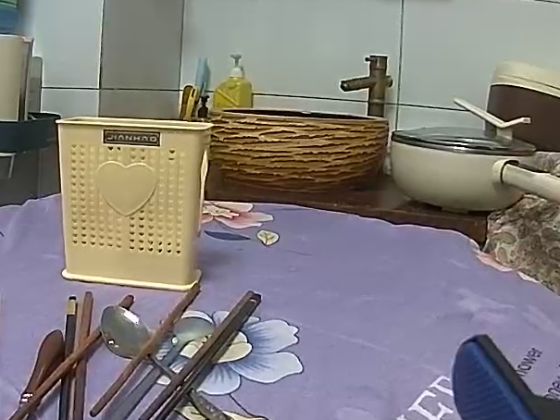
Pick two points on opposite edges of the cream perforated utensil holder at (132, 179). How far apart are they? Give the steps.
Physical size ≈ 13.4 cm
Edge pixels: (62, 198), (201, 206)
Size in the image = √((201 − 62)² + (206 − 198)²) = 139 px
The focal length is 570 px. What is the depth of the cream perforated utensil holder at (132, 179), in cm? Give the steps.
Distance from the camera = focal length × physical size / size in the image = 570 × 13.4 / 139 = 54.9 cm
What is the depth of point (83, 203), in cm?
52.8
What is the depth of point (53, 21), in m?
1.216
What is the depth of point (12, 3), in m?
1.153
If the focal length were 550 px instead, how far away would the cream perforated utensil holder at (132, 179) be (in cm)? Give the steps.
Distance from the camera = focal length × physical size / size in the image = 550 × 13.4 / 139 = 53.0 cm
